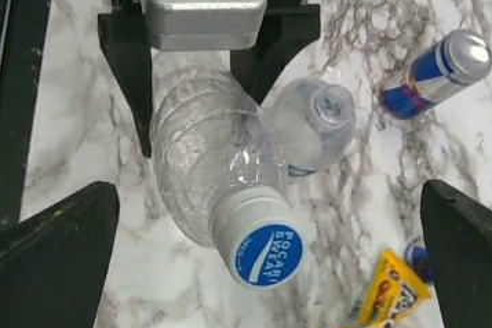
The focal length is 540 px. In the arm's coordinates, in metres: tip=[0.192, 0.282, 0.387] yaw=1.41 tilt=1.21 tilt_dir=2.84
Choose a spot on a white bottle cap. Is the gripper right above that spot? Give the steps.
White bottle cap: at (255, 236)
Going straight down, the gripper lands at: (231, 214)
Gap right in the picture ≈ 0.006 m
Gap up in the picture ≈ -0.007 m
Picture right, in the arm's axes = (cos(yaw), sin(yaw)) = (cos(1.41), sin(1.41)) = (0.160, 0.987)
Picture up, in the arm's axes = (-sin(yaw), cos(yaw)) = (-0.987, 0.160)
Move = gap right × picture right + gap up × picture up = 0.006 × (0.160, 0.987) + (-0.007) × (-0.987, 0.160) = (0.008, 0.005) m
Target = tip + move = (0.192, 0.282) + (0.008, 0.005) = (0.200, 0.287) m
Length of the move = √(0.008² + 0.005²) = 0.009 m
Lined up (within 0.02 m)? 0.009 < 0.02, so yes
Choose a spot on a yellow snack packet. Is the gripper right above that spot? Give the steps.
Yellow snack packet: at (397, 291)
Going straight down, the gripper lands at: (231, 214)
Gap right in the picture ≈ 0.239 m
Gap up in the picture ≈ -0.025 m
Picture right, in the arm's axes = (cos(yaw), sin(yaw)) = (cos(1.41), sin(1.41)) = (0.160, 0.987)
Picture up, in the arm's axes = (-sin(yaw), cos(yaw)) = (-0.987, 0.160)
Move = gap right × picture right + gap up × picture up = 0.239 × (0.160, 0.987) + (-0.025) × (-0.987, 0.160) = (0.063, 0.232) m
Target = tip + move = (0.192, 0.282) + (0.063, 0.232) = (0.255, 0.514) m
Length of the move = √(0.063² + 0.232²) = 0.240 m
Lined up (within 0.02 m)? 0.240 ≥ 0.02, so no
